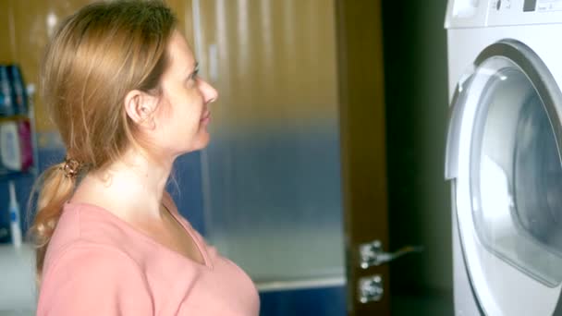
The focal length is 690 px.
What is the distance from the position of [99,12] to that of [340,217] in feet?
6.04

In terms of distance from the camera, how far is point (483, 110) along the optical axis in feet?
4.33

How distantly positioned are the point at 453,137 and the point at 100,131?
678mm

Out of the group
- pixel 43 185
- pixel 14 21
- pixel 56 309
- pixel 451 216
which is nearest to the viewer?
pixel 56 309

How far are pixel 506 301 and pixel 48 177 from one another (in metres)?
0.86

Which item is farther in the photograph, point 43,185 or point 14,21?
point 14,21

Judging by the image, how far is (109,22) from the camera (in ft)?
3.48

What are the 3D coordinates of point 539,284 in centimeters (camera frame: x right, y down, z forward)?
(42, 20, 111)

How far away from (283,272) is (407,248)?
3.45 feet

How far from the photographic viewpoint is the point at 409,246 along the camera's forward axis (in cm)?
184

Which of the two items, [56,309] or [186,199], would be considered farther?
[186,199]

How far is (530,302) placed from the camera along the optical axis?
44.7 inches

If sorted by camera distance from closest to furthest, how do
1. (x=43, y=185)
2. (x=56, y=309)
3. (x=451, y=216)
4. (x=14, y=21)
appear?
(x=56, y=309)
(x=43, y=185)
(x=451, y=216)
(x=14, y=21)

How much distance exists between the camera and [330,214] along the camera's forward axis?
278cm

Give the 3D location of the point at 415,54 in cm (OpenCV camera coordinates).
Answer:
(35, -27, 181)

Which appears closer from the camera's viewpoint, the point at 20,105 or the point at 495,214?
the point at 495,214

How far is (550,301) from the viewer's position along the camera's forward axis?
3.45ft

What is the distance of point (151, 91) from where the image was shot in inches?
43.2

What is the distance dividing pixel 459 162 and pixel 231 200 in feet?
4.85

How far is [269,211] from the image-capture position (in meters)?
2.75

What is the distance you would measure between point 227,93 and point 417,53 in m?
1.03

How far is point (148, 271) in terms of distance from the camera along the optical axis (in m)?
1.06

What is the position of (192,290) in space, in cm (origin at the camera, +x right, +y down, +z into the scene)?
(-14, 22, 112)
